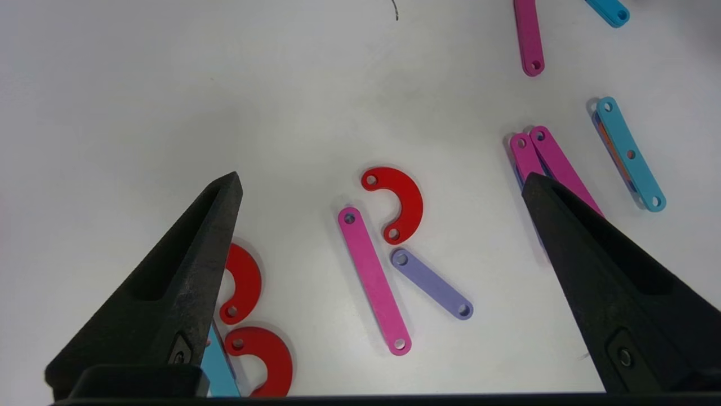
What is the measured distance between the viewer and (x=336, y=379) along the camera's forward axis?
1.005 feet

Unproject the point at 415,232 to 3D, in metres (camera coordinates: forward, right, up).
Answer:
(0.323, 0.052, -0.029)

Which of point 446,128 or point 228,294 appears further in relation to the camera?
point 446,128

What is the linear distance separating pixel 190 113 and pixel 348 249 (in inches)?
7.06

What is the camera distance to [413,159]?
0.328m

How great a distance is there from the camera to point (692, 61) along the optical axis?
0.368m

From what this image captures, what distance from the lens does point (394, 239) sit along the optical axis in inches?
12.48

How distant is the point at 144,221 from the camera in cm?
29.9

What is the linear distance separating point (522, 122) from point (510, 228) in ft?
0.334

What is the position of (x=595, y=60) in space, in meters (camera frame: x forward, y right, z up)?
(0.356, 0.236, 0.138)

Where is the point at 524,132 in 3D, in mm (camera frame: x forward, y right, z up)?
(342, 158, 64)

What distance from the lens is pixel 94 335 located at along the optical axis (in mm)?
68

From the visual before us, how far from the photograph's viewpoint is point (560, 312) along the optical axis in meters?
0.333

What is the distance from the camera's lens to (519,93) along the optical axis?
34.5 cm

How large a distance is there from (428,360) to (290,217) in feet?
0.566

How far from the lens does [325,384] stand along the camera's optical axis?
0.305 m

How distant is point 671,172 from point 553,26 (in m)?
0.186

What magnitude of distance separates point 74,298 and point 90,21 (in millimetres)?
233

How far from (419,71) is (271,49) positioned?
13.6cm

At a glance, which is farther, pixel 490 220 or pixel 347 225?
pixel 490 220

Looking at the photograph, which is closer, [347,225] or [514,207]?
[347,225]
